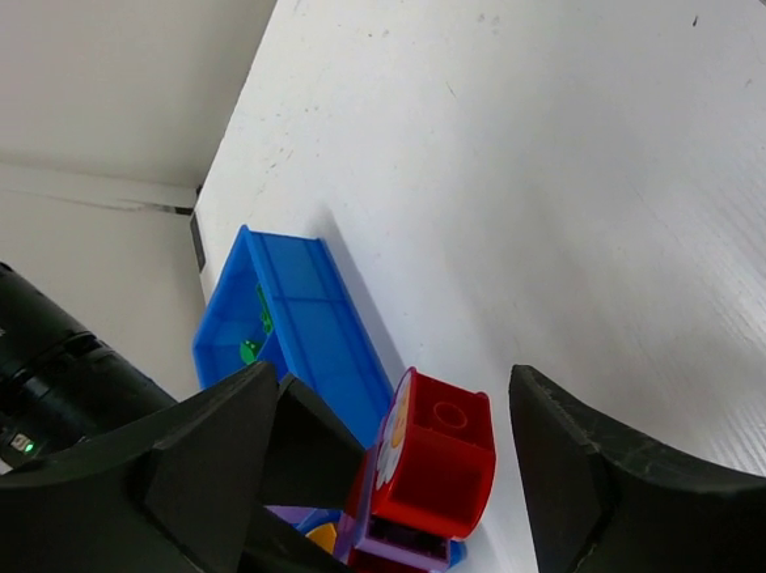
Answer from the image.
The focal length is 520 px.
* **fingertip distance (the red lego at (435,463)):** 3.4 cm
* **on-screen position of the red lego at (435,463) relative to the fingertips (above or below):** below
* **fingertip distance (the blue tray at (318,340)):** 29.3 cm
